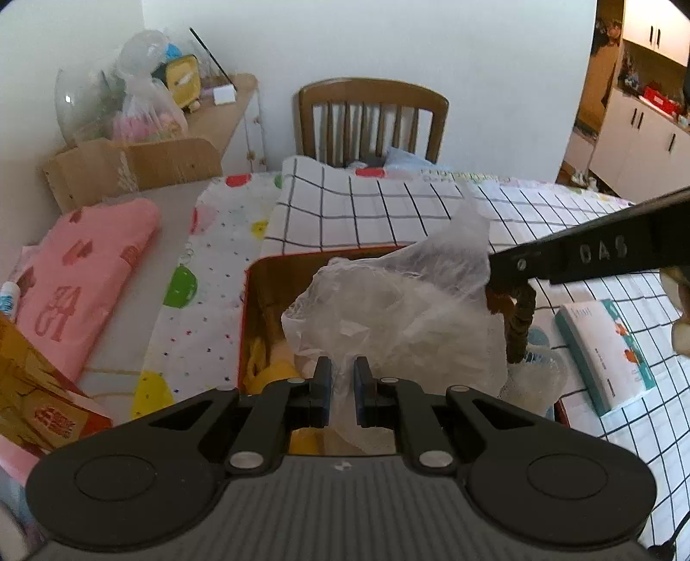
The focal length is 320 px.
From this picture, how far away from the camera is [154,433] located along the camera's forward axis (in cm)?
6.1

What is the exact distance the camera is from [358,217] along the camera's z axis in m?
0.366

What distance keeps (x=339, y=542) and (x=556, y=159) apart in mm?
1599

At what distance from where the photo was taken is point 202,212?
0.352m

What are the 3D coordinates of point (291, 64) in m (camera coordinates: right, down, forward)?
(-0.158, -0.694, 0.824)

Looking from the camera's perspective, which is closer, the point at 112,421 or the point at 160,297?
the point at 112,421

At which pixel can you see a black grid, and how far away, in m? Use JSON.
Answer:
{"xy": [388, 207], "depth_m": 0.381}

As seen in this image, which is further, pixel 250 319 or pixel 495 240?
pixel 495 240

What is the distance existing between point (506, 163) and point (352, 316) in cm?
131.3

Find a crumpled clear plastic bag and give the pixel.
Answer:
(401,315)

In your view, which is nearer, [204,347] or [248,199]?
[204,347]

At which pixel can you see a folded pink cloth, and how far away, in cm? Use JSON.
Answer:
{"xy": [82, 276], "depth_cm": 27.4}

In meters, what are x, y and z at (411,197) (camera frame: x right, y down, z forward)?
(0.089, -0.115, 0.398)

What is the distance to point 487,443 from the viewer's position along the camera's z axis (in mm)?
61

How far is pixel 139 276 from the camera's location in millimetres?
298

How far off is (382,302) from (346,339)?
0.026 m

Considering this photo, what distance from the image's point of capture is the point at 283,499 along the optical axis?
0.048 metres

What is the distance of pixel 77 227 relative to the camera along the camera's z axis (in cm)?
32.3

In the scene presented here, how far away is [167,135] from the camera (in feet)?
1.506

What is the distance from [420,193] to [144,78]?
1.529 feet
